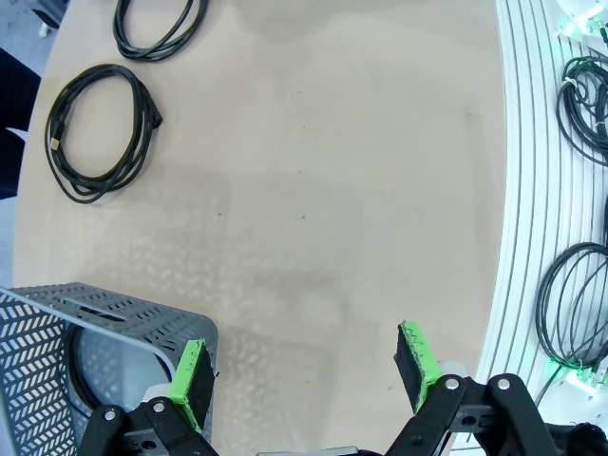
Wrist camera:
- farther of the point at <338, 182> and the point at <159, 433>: the point at <338, 182>
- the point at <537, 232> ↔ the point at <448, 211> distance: 265 mm
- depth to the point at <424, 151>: 324 mm
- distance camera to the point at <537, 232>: 459 mm
